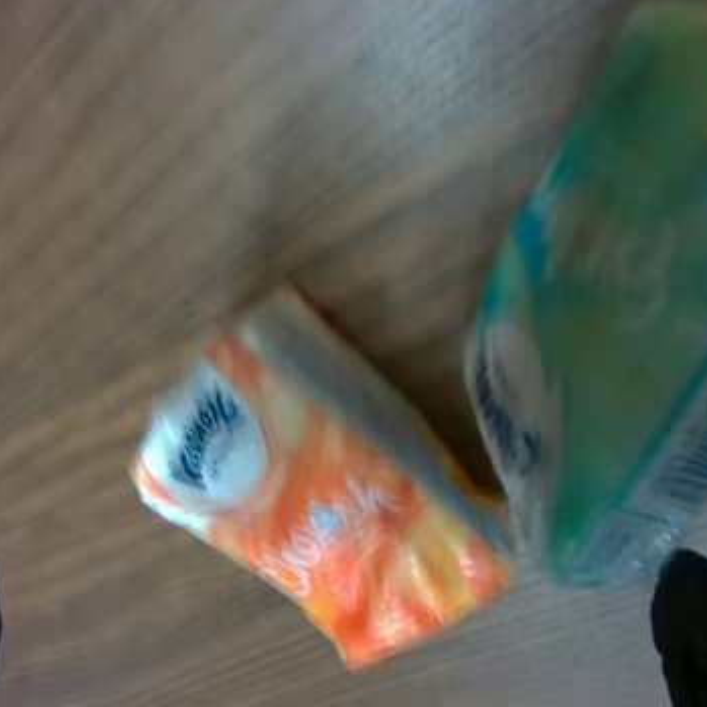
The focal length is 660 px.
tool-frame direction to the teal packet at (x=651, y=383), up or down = up
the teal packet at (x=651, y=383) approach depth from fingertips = 1 centimeter
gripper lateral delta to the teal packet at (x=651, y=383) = 4 centimeters right
